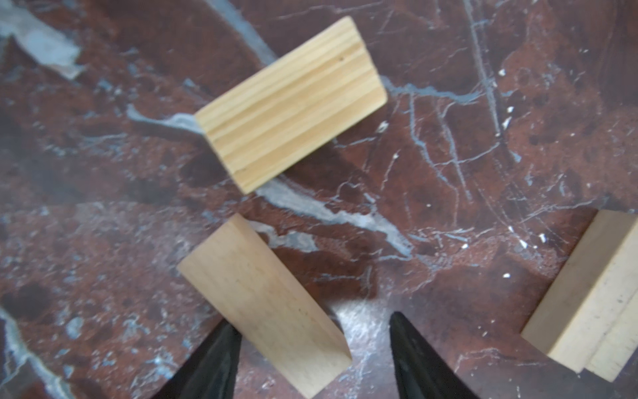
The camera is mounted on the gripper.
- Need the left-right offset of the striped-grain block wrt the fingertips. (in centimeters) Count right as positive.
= -0.8
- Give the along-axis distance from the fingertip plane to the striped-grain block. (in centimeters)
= 2.1
